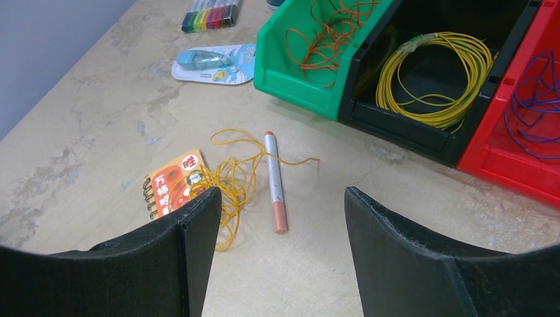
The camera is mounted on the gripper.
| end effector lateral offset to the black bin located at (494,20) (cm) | right 21.9 |
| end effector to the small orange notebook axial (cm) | 13.3 |
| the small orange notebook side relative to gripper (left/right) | left |
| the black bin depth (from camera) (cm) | 29.4 |
